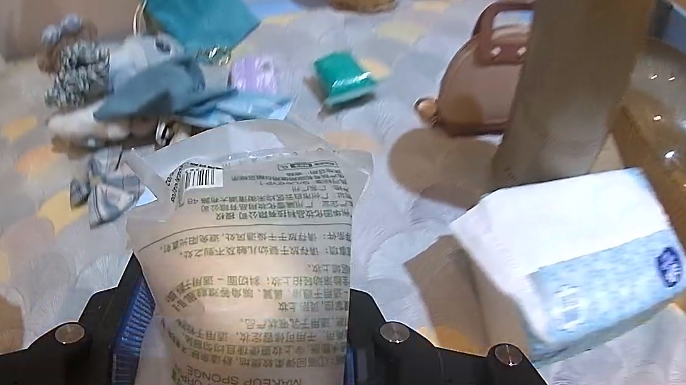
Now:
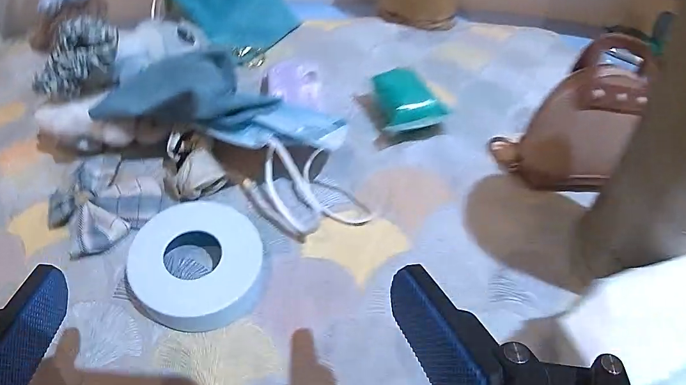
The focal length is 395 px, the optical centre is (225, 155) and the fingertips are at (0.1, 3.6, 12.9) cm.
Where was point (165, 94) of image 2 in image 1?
[149, 95]
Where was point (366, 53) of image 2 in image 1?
[316, 41]
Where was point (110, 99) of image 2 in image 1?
[108, 104]
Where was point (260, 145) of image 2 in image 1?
[222, 125]
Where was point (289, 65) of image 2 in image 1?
[249, 59]
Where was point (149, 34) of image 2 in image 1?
[134, 48]
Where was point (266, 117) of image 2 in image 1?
[225, 104]
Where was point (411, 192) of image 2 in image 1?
[348, 150]
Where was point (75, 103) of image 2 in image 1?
[80, 110]
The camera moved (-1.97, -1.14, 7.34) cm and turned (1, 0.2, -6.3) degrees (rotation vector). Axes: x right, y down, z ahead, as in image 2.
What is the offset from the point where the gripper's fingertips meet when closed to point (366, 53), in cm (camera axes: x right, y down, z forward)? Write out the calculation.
In image 1: (316, 41)
Lens distortion: too large to triangulate
Depth by eye ~ 32.8 cm
Right of the camera ~ 12.5 cm
Down from the camera ~ -9.1 cm
Offset = (right, down, depth) - fingertips = (12.5, -9.1, 32.8) - (0.1, 3.6, 12.9) = (12.4, -12.7, 19.9) cm
Would closing now pinch that exact spot? no
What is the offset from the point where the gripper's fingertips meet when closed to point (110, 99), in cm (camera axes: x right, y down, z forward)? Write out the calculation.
In image 1: (108, 104)
Lens distortion: small
Corrected for the turn = (108, 104) rotated by (-1, -0.2, 6.3) degrees = (113, 98)
Parallax in x = 113 - 110 = 3 px, too small to triangulate
Depth by eye ~ 23.9 cm
Right of the camera ~ -7.3 cm
Down from the camera ~ -3.5 cm
Offset = (right, down, depth) - fingertips = (-7.3, -3.5, 23.9) - (0.1, 3.6, 12.9) = (-7.4, -7.1, 11.0) cm
Would closing now pinch that exact spot? no
